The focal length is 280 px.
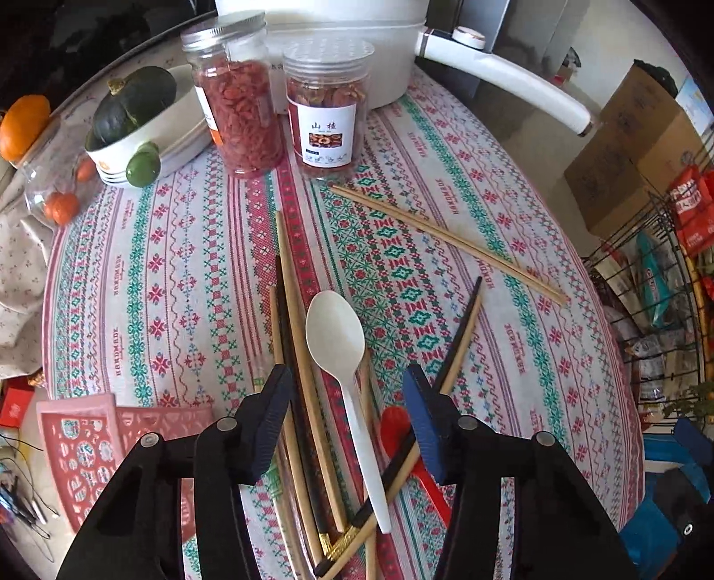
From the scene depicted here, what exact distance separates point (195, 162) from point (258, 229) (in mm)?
126

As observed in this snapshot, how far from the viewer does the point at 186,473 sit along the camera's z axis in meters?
0.061

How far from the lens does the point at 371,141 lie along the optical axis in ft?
0.796

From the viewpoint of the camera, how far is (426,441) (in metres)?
0.081

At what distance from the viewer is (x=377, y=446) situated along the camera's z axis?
6.20 inches

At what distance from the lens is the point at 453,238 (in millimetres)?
207

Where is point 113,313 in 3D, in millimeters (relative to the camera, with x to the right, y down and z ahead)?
(-206, 11, 173)

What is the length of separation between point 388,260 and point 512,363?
0.410 ft

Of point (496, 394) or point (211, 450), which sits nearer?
point (211, 450)

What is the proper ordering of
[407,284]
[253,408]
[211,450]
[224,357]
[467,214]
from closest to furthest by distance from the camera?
[211,450]
[253,408]
[224,357]
[407,284]
[467,214]

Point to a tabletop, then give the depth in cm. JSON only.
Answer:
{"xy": [179, 250], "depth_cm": 19.5}

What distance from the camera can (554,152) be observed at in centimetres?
77.3

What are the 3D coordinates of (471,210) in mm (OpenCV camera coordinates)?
(111, -82, 221)

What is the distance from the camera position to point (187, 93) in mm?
160

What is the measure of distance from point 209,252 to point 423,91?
1.107 ft

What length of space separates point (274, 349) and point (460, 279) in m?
0.145

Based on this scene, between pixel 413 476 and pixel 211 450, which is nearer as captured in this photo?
pixel 211 450

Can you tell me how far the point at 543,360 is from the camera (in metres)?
0.178
